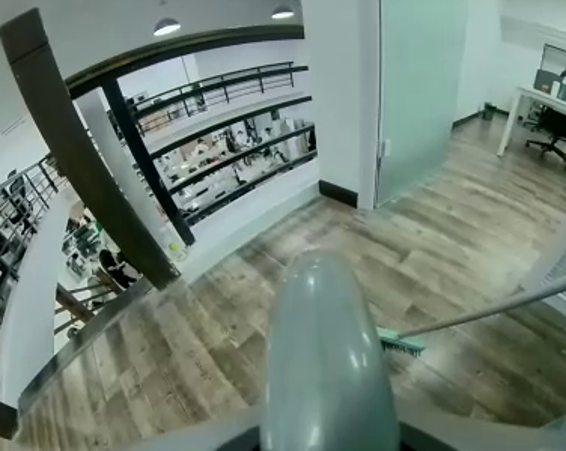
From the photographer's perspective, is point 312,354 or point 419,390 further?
point 419,390

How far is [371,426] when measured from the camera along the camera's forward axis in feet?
0.152

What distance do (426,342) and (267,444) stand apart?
81.1cm

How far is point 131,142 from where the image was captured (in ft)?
2.850

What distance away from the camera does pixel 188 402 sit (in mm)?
623

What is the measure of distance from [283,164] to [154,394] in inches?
53.04

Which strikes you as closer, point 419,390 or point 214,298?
point 419,390

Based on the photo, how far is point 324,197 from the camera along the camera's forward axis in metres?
1.474

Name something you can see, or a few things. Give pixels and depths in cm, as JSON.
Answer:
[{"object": "rounded grey dustpan handle", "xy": [328, 370], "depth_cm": 6.0}]

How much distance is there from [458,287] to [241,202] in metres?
1.249

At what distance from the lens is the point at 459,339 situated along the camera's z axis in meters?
0.576

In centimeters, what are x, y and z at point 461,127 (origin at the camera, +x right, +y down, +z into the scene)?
(233.2, -151.3, 255.8)

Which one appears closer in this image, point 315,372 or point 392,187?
point 315,372

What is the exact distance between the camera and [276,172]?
1.406 metres

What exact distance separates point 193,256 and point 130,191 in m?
0.439

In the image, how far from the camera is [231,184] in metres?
1.286

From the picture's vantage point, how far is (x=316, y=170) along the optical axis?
1589 mm

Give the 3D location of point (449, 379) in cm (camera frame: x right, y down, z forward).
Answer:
(52.5, 46.7, 48.1)
